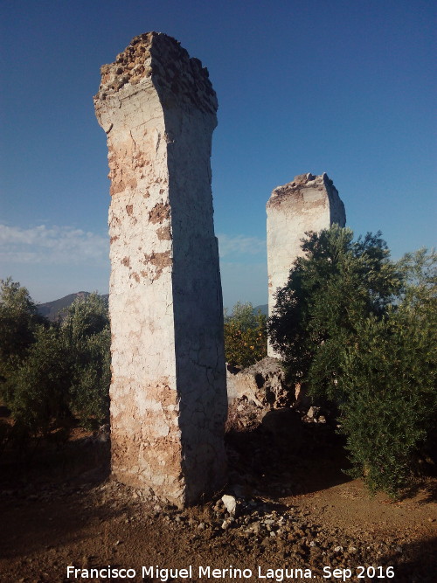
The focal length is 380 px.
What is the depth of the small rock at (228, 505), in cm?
463.7
